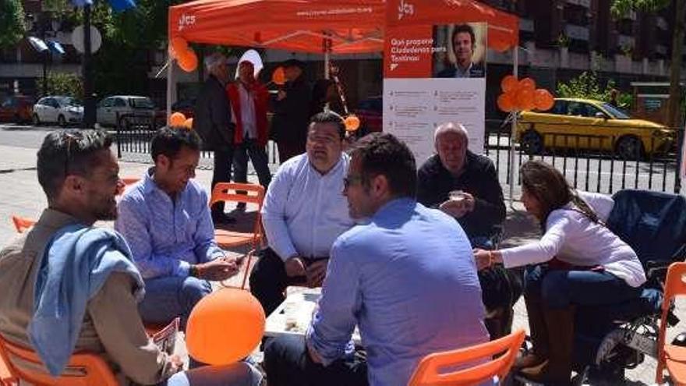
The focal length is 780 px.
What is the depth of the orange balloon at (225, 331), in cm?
242.8
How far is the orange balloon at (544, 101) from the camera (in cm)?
911.7
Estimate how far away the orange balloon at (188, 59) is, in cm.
939.8
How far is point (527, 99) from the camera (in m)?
8.992
